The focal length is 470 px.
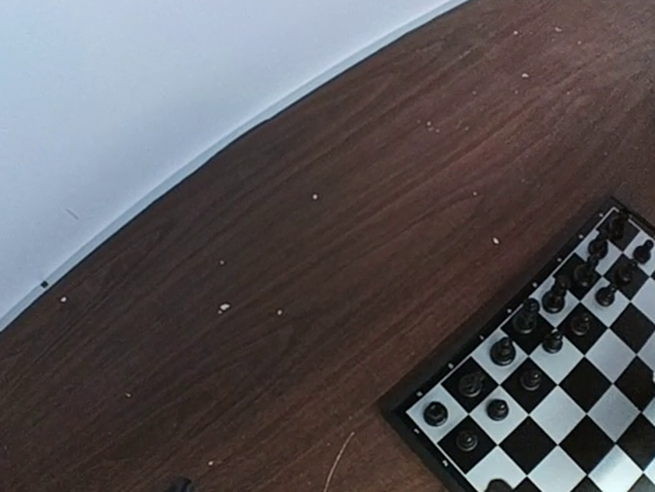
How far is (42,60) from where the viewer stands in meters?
0.37

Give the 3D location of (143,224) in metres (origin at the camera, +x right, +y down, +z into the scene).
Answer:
(-0.209, -0.025, 0.506)

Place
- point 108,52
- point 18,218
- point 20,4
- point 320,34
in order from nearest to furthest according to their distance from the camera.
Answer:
1. point 20,4
2. point 108,52
3. point 18,218
4. point 320,34

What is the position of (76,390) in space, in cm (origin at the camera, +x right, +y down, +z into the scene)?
(-25.8, 14.6, 41.9)

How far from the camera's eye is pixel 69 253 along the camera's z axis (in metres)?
0.52

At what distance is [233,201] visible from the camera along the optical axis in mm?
487

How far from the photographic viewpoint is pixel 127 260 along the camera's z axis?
19.07 inches

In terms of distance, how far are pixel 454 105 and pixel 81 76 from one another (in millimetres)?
389

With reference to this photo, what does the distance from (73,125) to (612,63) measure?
2.015ft

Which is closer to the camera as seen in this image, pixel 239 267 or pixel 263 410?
pixel 263 410

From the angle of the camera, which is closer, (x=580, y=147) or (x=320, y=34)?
(x=580, y=147)

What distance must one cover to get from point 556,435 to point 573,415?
19mm

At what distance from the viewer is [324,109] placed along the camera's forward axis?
525 mm

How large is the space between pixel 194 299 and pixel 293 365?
123 mm

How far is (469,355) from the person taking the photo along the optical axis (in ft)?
1.10

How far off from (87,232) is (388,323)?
0.38 metres

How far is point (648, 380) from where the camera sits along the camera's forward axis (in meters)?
0.29

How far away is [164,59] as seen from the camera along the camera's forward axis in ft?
1.46

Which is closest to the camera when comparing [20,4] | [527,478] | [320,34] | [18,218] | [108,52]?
[527,478]

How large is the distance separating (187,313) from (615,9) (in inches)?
26.50

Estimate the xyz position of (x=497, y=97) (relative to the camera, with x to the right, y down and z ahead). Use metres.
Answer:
(0.186, -0.165, 0.478)

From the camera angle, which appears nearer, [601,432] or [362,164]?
[601,432]

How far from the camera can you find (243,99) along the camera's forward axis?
0.54 metres
